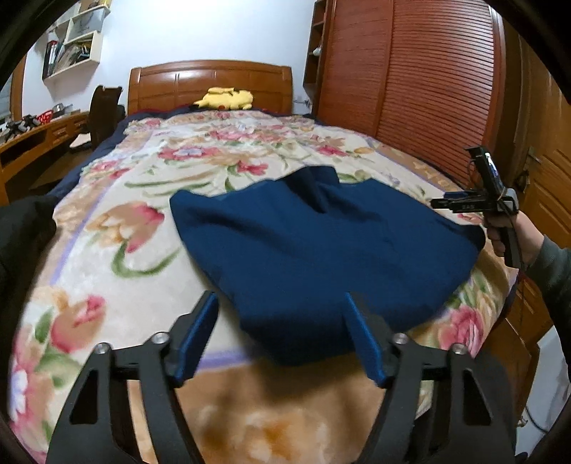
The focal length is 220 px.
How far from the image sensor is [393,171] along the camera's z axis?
67.4cm

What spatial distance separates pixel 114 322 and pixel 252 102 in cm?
187.1

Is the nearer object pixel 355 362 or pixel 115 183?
pixel 355 362

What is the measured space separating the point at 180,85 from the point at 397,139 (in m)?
1.58

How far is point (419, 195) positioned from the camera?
55.6 cm

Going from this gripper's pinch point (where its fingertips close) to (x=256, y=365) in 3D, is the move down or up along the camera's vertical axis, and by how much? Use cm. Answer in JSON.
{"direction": "down", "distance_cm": 6.2}

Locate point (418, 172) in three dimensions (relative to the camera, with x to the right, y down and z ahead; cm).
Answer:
(51.1, -25.0, 67.1)

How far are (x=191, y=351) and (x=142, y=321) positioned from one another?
0.434 feet

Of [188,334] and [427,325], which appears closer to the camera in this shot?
[188,334]

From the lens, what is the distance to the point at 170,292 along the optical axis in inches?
8.02

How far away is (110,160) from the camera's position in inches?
21.95

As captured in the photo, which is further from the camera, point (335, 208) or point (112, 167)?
point (112, 167)

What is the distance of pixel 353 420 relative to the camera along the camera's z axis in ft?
0.38

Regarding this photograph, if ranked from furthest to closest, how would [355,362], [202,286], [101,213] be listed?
[101,213]
[202,286]
[355,362]

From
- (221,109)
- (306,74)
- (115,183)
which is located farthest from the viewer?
(306,74)

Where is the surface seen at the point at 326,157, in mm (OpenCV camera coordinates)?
(154, -272, 682)

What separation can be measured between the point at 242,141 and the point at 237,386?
0.80 m

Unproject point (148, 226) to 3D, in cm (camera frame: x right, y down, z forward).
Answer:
(-19.8, -2.1, 29.2)

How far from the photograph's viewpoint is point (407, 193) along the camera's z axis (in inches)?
21.45

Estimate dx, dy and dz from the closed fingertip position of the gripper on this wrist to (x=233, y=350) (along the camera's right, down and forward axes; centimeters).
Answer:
(-3.7, 5.4, 2.8)

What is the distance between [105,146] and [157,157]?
50.2cm

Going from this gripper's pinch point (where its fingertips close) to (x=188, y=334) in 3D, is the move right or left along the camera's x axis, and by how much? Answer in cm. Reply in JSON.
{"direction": "left", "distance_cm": 3.6}

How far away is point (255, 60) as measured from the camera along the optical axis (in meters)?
1.42

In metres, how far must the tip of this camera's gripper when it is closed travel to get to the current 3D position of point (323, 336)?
0.04

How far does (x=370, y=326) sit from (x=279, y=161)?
578 millimetres

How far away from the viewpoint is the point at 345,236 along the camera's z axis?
0.893ft

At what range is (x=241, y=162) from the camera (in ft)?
1.84
